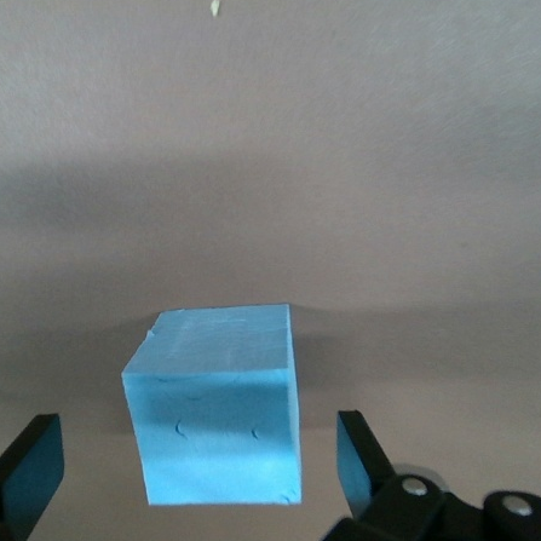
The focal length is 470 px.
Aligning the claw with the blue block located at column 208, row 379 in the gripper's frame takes 0.1 in right and 0.8 in up.
